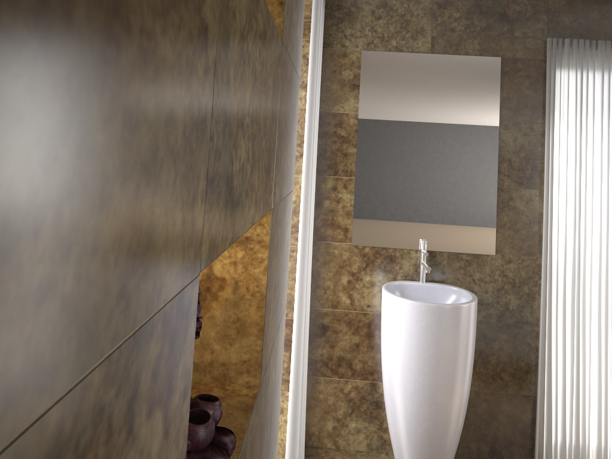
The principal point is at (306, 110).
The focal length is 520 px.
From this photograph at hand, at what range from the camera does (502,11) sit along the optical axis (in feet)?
9.46

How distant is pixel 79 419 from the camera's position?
0.86ft

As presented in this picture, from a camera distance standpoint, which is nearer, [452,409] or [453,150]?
[452,409]

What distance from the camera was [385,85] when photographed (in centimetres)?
287

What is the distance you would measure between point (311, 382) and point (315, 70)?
6.06 ft

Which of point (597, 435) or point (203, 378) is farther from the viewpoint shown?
point (597, 435)

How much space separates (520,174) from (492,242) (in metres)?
0.40

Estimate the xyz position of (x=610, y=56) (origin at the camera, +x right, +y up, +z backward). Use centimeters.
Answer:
(165, 29, -280)

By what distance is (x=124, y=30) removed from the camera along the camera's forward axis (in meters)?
0.29

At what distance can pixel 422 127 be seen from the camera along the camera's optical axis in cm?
284

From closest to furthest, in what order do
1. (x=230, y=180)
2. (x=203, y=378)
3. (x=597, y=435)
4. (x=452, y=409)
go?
1. (x=230, y=180)
2. (x=203, y=378)
3. (x=452, y=409)
4. (x=597, y=435)

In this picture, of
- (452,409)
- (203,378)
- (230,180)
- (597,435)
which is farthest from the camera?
(597,435)

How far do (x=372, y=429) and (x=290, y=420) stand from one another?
1257 millimetres

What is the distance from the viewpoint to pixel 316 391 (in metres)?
2.76

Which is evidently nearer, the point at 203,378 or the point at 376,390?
the point at 203,378

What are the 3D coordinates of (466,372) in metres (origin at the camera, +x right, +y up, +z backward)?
(0.74, -1.20, -2.38)

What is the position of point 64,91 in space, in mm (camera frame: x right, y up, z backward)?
(-107, 9, -230)

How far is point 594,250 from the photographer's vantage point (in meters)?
2.74

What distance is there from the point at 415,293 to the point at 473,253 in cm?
38

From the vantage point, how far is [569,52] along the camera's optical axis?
9.20 ft

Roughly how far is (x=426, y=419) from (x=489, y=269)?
83 cm

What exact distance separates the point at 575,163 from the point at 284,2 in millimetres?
2265

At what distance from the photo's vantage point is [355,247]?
2815 millimetres
